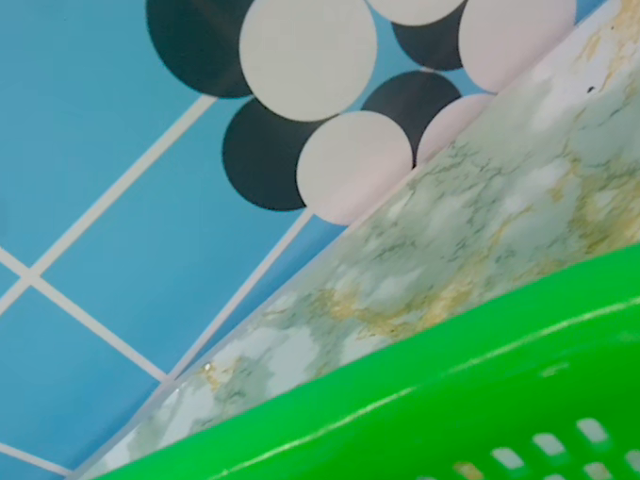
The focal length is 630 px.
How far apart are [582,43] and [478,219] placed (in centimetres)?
7.6

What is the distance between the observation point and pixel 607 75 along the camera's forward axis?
0.744 ft

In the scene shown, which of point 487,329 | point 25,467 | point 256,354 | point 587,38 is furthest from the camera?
point 25,467

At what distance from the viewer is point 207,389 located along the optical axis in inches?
11.29

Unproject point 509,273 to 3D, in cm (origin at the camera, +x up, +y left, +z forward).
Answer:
(-1.1, -6.7, 21.2)

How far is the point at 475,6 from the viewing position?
0.877 ft

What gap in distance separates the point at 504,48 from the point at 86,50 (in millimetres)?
167

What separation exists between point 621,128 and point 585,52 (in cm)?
4.1

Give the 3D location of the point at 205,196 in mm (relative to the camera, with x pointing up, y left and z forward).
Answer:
(16, 46, 290)

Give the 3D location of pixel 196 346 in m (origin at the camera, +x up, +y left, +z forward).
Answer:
(-0.054, 0.061, 0.336)

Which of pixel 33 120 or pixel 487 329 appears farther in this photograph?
pixel 33 120

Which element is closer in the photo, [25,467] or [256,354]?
[256,354]

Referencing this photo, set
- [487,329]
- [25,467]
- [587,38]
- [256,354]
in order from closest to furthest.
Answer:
[487,329] → [587,38] → [256,354] → [25,467]

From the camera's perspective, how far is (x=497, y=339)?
0.094 metres

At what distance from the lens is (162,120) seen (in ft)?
0.873

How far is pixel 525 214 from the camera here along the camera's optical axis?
0.721 feet

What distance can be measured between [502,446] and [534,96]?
178mm

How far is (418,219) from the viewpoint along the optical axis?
0.254 m

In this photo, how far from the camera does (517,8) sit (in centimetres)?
27.1

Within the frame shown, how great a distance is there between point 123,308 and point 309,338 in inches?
4.09

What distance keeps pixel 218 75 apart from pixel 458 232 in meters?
0.109

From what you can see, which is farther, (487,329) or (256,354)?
(256,354)

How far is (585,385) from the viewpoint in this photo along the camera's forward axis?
0.087m
